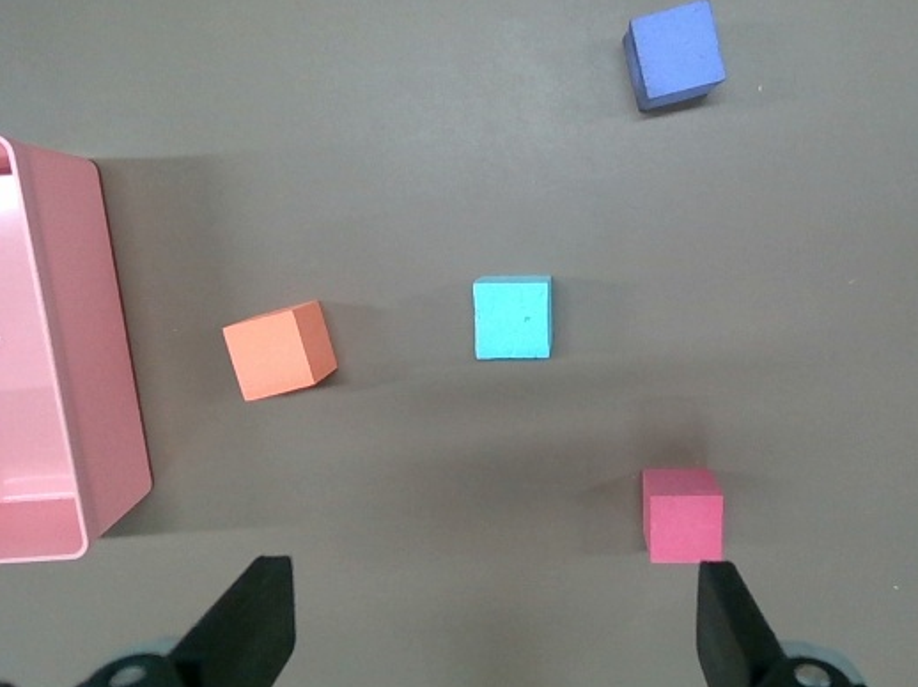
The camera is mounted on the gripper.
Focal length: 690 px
Suppose each object is pasted where the other one was. Is the orange block located at 282,353 now to the right or left of the red block located at 684,503?
right
If x-coordinates increased from the right edge toward the left edge, would the resting blue block located at 672,52 have a lower x-coordinate than the orange block located at 282,353?
yes
Were the red block located at 684,503 exchanged with an item placed at the very middle of the picture, in which direction, right or left, would the item be carried?
right
